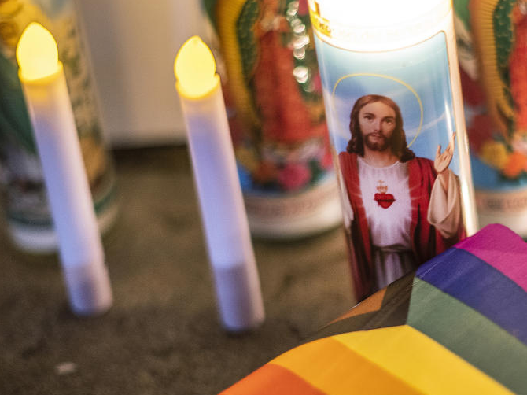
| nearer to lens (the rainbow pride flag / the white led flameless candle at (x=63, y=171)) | The rainbow pride flag. |
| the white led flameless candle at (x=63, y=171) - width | 20 millimetres. |
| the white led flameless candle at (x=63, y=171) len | 153 millimetres. |
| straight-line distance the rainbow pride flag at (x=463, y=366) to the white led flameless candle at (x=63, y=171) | 268 millimetres. |
